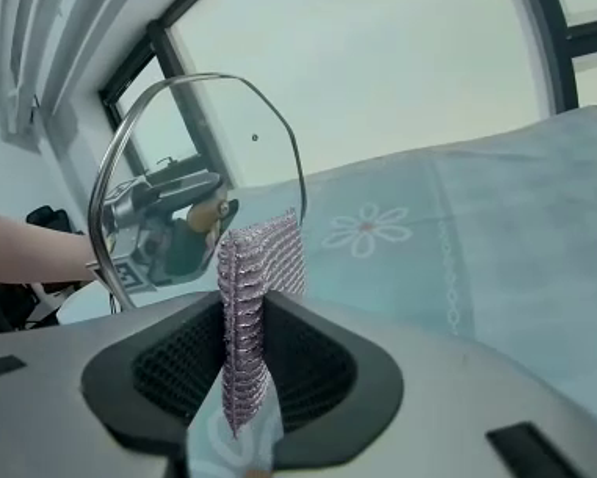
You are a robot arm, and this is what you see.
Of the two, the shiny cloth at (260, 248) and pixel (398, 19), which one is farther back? Pixel (398, 19).
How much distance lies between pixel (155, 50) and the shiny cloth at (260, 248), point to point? 1575 mm.
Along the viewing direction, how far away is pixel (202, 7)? 783 mm.
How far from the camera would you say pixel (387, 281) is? 310 mm.
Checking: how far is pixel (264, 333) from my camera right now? 109 mm.
